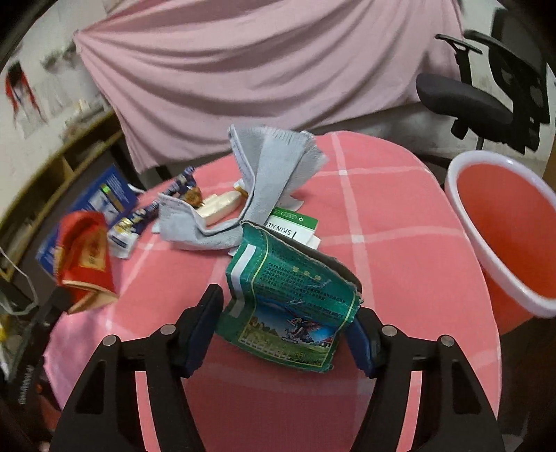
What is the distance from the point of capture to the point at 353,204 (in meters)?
0.178

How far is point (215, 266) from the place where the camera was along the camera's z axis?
0.163m

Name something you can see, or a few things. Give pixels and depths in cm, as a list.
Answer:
- grey cloth [264,174]: 13.6 cm
- green crumpled bag [292,306]: 8.8 cm
- green-white card [295,223]: 14.5 cm

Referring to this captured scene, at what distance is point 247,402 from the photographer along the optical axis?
0.084 metres

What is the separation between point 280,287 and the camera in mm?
88

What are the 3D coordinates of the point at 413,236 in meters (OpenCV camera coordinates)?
(0.102, 0.003, 0.135)

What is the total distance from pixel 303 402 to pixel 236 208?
18.5 centimetres

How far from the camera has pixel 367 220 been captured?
0.522 ft

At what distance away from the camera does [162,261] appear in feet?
0.599

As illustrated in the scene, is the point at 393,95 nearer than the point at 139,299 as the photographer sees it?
No

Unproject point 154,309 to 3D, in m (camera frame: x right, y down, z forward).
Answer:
(-0.097, 0.061, 0.143)

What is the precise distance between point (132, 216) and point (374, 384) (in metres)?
0.271

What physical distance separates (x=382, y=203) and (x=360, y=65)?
868 mm

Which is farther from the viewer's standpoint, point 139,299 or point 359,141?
point 359,141

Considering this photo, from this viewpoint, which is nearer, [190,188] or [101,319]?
[101,319]

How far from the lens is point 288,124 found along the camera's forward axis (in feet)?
2.904

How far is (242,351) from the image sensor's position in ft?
0.349

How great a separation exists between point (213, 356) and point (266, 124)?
0.971m
